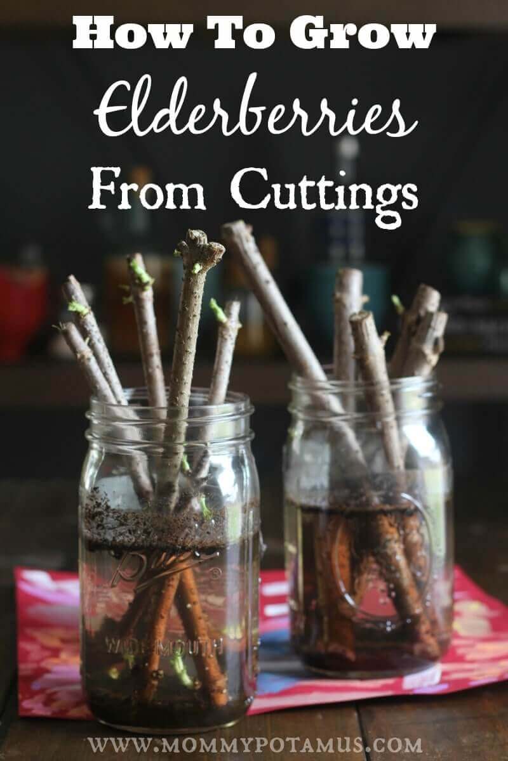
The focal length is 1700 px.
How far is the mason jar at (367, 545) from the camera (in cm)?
92.8
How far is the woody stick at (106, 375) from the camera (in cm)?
86.9
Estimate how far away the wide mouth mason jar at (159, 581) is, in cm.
85.3
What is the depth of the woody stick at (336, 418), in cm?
93.2
